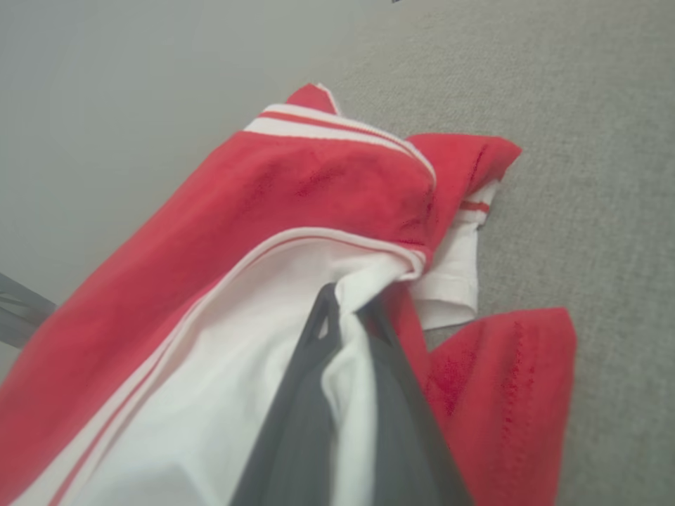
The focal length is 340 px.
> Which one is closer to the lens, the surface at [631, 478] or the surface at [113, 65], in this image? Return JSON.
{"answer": "surface at [631, 478]"}
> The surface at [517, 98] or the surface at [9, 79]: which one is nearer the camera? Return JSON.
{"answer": "surface at [517, 98]"}
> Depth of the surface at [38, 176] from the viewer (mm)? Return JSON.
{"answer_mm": 448}
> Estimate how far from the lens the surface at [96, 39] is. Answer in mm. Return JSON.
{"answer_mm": 459}
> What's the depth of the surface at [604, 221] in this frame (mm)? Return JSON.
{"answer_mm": 143}
